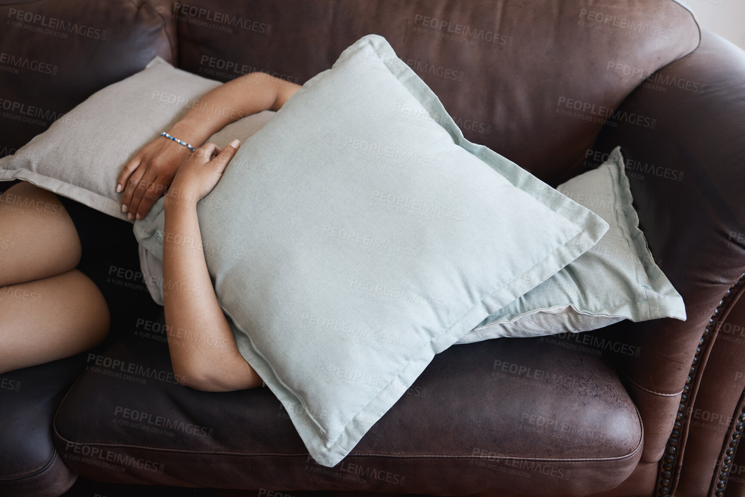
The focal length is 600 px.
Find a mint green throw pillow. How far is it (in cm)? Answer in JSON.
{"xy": [369, 244], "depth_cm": 85.5}
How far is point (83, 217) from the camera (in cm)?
113.4
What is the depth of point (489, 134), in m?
1.240
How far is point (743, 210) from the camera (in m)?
0.817
